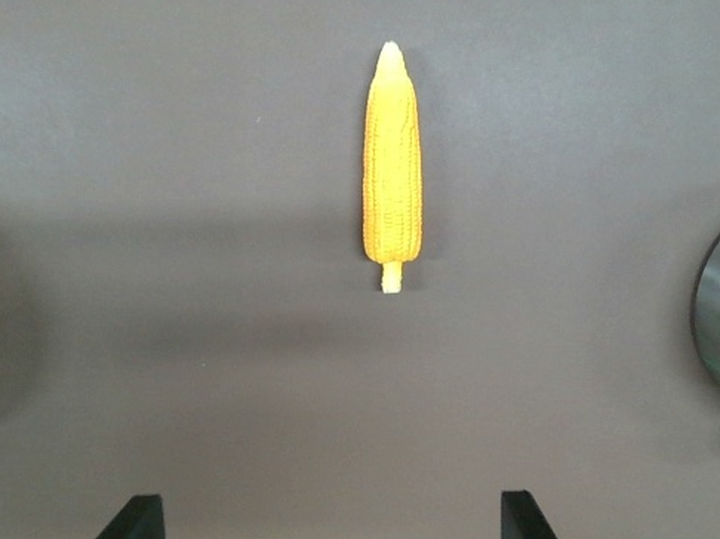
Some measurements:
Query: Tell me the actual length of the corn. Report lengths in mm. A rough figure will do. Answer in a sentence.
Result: The object referred to as the corn is roughly 208 millimetres long.
